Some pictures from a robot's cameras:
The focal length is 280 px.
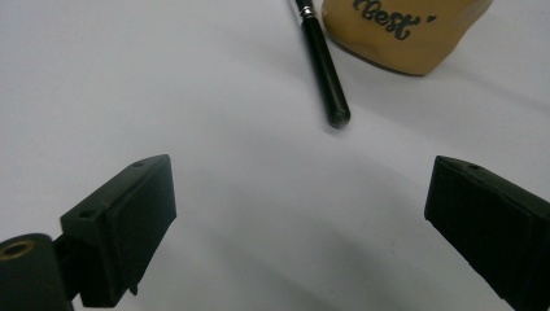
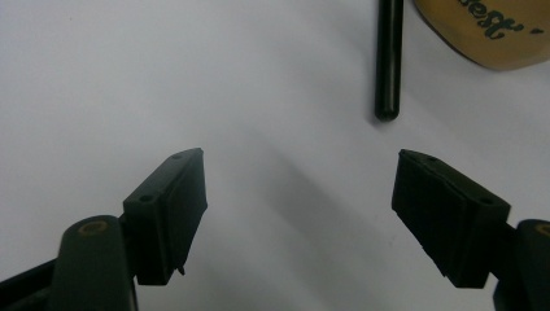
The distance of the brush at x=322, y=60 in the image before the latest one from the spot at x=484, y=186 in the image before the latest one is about 4.2 inches.
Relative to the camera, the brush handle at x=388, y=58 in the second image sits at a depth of 5.4 inches.
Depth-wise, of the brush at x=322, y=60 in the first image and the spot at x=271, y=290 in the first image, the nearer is the spot at x=271, y=290 in the first image.
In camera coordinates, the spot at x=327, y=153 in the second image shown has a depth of 5.8 inches.
